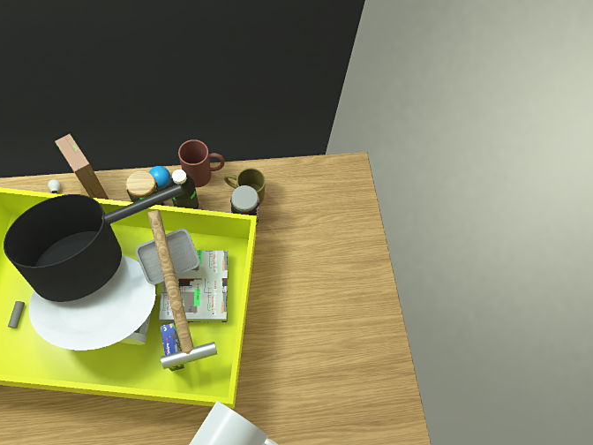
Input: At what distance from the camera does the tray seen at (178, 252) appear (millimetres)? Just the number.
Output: 1113
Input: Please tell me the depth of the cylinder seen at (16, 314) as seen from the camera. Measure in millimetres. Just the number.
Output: 1106
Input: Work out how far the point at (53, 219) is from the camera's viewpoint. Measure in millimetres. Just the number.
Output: 1108
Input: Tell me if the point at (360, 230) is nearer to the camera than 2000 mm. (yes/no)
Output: yes
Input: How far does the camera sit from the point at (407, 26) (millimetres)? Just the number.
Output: 2511
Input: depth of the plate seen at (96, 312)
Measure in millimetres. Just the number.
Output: 1056
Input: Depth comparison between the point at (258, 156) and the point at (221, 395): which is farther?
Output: point at (258, 156)
